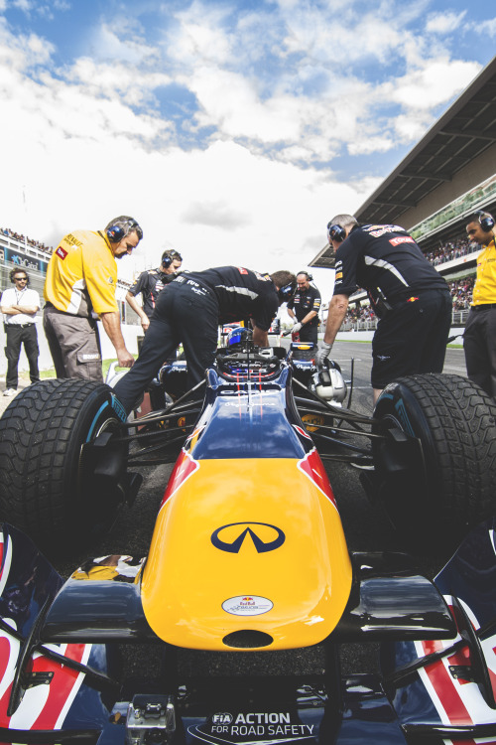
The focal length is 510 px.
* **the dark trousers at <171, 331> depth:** 3.54 m
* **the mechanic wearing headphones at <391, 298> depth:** 3.35 m
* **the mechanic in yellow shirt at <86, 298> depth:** 3.61 m
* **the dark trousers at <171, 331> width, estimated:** 0.50 m
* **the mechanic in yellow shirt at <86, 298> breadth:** 0.50 m
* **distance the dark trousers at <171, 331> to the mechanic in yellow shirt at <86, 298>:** 0.65 m
